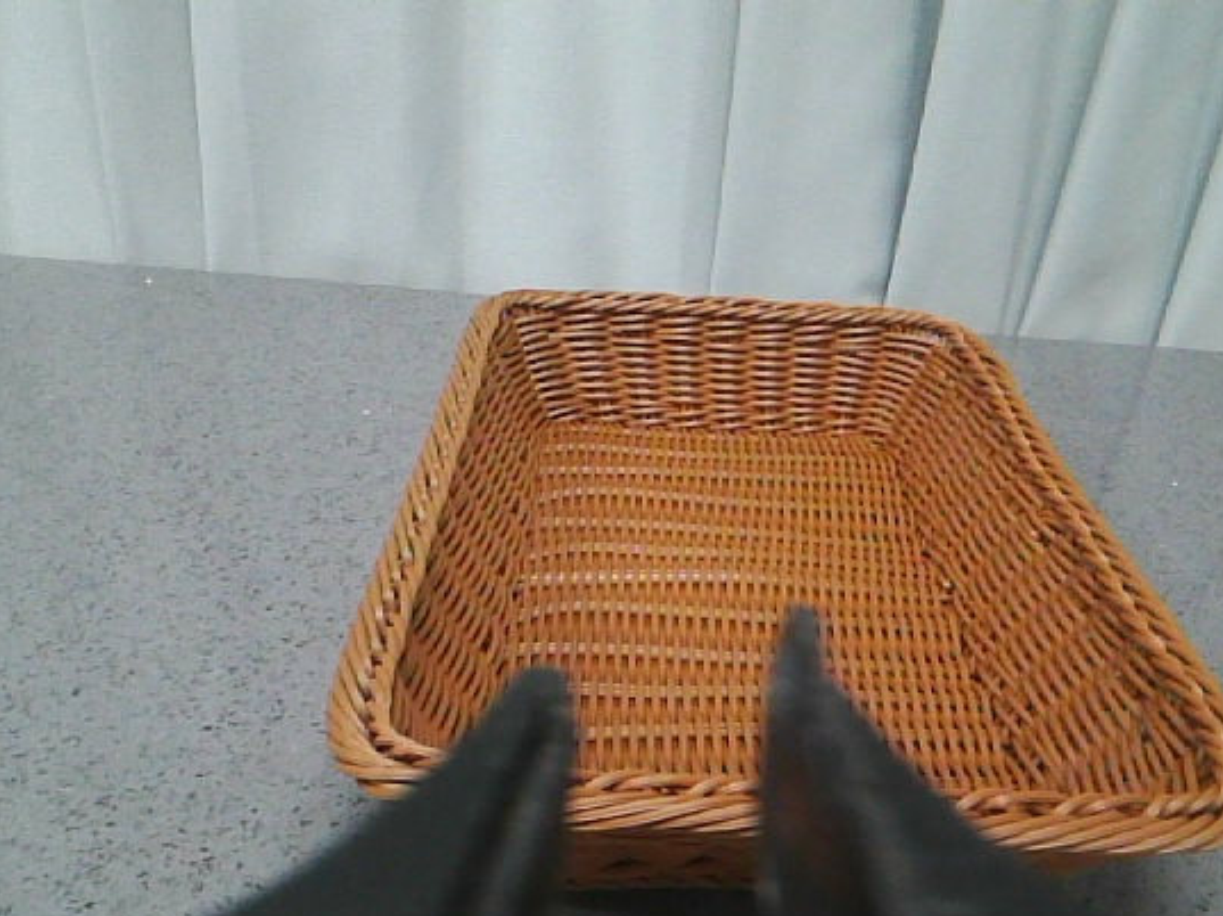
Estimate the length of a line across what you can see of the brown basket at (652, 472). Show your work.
Physical size ≈ 24.3 cm
Opposite edges: (367, 589), (1151, 589)
Size in pixels = 1151 - 367 = 784 px
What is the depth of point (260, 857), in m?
0.32
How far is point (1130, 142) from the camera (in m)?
0.68
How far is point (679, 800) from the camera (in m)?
0.26
